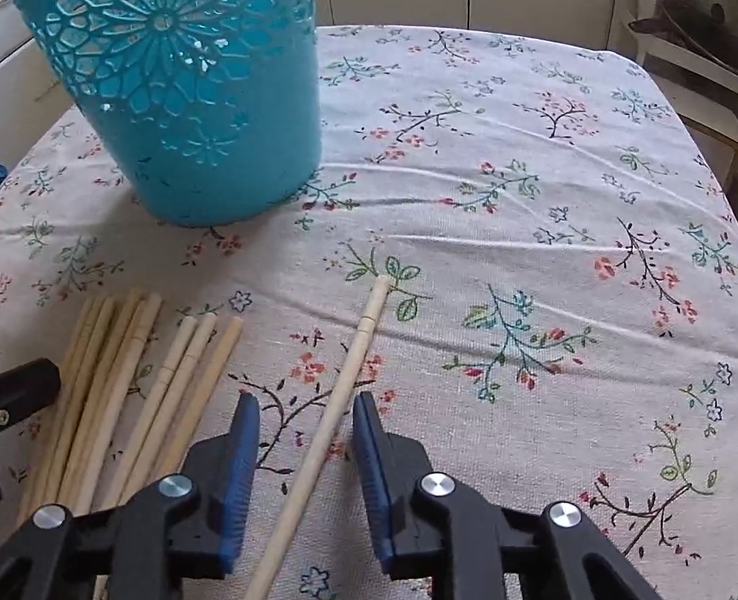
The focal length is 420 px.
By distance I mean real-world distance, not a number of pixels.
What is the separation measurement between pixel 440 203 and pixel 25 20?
0.620 ft

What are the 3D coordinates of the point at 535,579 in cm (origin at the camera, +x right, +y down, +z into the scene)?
(3.6, 5.5, 6.6)

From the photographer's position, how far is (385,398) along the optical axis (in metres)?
0.135

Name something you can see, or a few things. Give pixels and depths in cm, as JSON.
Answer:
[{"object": "single chopstick", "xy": [339, 394], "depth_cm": 13.6}]

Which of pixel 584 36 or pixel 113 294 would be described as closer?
pixel 113 294

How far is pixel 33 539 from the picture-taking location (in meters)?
0.048

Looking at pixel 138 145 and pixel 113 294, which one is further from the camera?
pixel 113 294

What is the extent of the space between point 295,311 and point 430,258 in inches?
2.23

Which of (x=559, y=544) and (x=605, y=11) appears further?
(x=605, y=11)

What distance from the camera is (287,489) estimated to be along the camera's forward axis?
118 millimetres

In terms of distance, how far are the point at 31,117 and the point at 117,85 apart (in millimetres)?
1222

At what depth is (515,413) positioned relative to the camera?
12.8 cm

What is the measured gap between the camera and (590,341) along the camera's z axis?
14.1 centimetres

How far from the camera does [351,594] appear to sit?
0.099 m

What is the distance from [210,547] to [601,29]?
1197mm

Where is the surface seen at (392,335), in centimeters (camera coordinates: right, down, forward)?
(0.8, 1.2, 14.8)

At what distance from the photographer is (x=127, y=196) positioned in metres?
0.201

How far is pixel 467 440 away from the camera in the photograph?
12.5 centimetres
